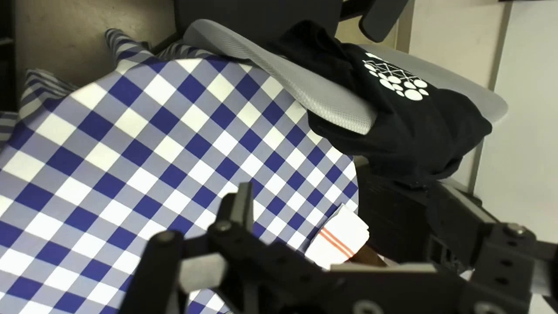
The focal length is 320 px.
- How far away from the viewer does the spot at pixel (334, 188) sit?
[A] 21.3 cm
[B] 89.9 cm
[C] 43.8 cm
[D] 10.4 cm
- [B] 89.9 cm
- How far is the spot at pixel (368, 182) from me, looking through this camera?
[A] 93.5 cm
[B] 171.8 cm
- [B] 171.8 cm
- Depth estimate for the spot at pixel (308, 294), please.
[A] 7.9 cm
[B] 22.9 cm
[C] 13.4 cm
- [A] 7.9 cm
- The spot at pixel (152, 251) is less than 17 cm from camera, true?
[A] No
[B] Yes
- [B] Yes
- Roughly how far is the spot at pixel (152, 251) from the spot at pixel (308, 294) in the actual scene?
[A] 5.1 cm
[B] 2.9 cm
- [A] 5.1 cm
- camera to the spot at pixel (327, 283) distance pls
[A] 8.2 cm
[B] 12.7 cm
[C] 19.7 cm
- [A] 8.2 cm
